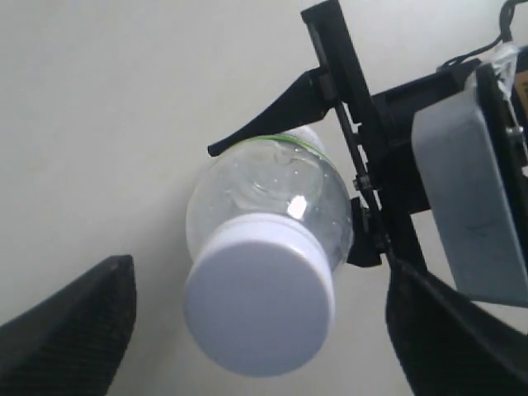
[request] whats the distance to the cap at 260,309 from the gripper fingers
[reply] 1cm
